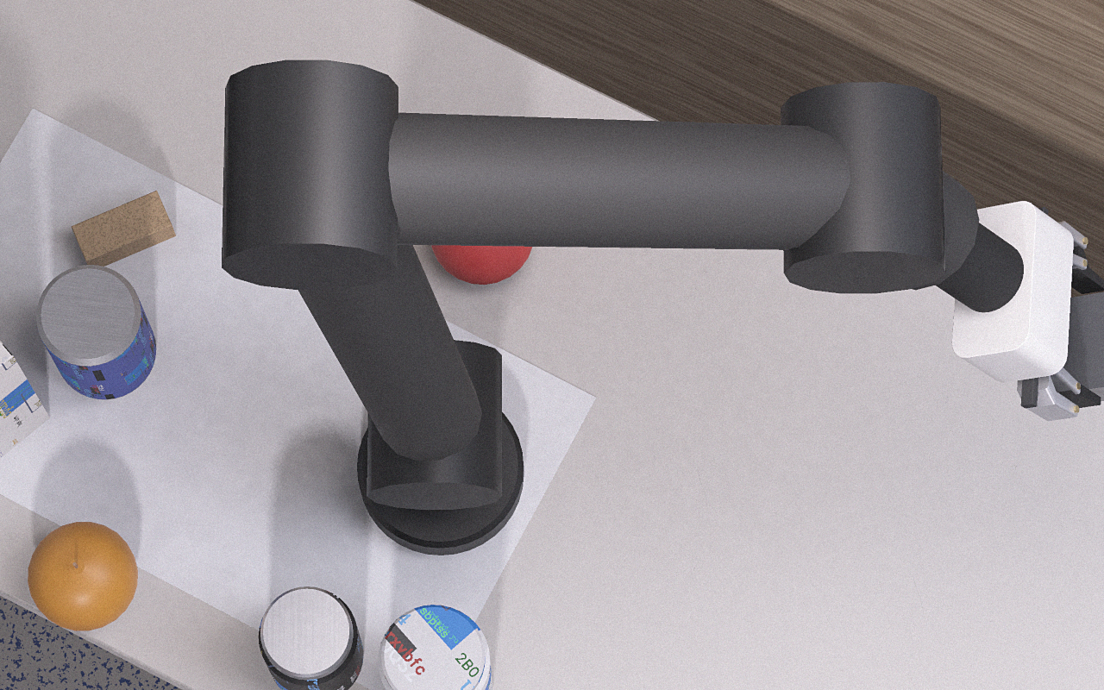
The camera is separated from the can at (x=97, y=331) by 2.49 m.
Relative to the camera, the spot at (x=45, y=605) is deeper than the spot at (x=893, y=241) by 0.53 m.
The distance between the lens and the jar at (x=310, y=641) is 2.44 m.
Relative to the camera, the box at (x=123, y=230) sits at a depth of 2.60 m.
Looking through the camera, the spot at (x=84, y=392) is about 2.58 m away.
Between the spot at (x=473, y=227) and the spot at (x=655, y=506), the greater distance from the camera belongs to the spot at (x=655, y=506).
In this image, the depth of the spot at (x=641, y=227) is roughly 1.93 m.
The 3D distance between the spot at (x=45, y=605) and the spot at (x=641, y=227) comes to 0.75 m.
